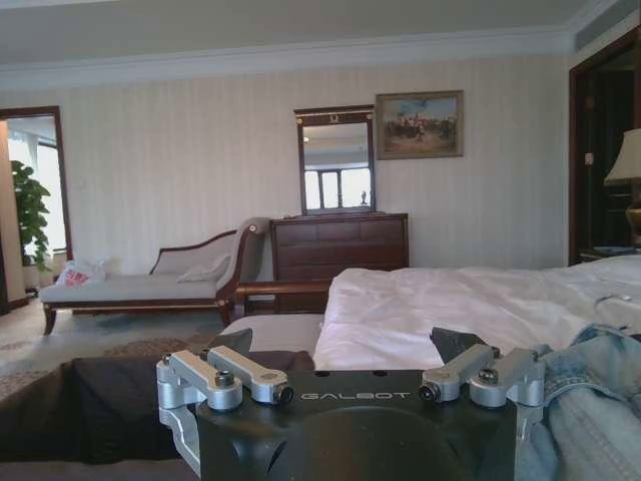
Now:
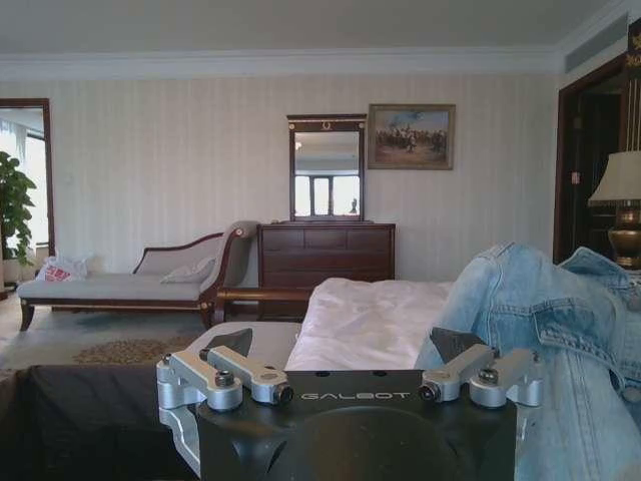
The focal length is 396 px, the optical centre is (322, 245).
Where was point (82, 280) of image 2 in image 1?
[101, 282]
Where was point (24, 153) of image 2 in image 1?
[36, 162]
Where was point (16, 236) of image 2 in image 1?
[34, 243]
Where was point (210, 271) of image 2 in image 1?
[226, 268]
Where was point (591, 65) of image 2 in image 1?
[602, 42]
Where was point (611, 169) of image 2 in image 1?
[627, 147]
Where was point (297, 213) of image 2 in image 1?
[309, 208]
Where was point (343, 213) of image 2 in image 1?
[353, 206]
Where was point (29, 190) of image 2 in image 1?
[44, 198]
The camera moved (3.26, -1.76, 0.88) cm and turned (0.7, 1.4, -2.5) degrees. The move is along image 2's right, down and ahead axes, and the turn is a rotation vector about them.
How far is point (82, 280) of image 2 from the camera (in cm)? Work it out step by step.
Match in image 1: (101, 282)
Lens distortion: small
Without the rotation = (101, 282) rotated by (-0.7, -1.4, 2.5) degrees = (86, 277)
Shift in x = 86 - 82 = 4 px, too small to triangulate
Estimated depth ≈ 326.2 cm
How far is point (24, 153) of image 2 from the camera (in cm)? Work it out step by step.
Match in image 1: (36, 162)
Lens distortion: small
Without the rotation = (36, 162) rotated by (-0.7, -1.4, 2.5) degrees = (26, 153)
Shift in x = 26 - 24 = 2 px, too small to triangulate
Estimated depth ≈ 435.9 cm
